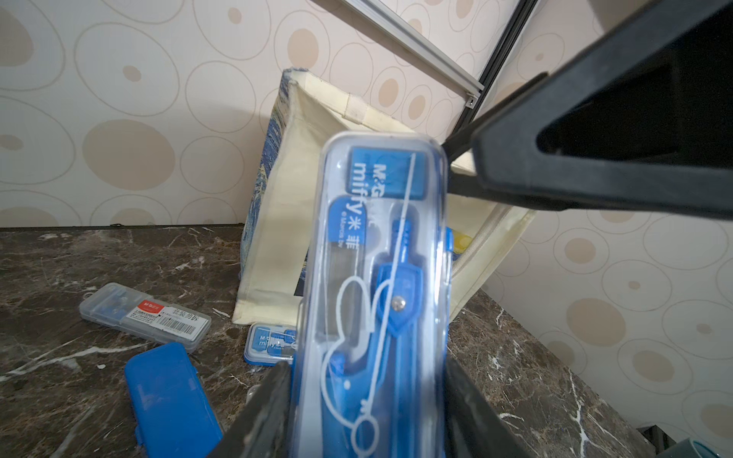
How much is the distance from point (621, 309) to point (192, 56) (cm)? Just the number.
93.5
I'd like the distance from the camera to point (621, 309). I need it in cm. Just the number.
57.0
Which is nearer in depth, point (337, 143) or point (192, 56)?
point (337, 143)
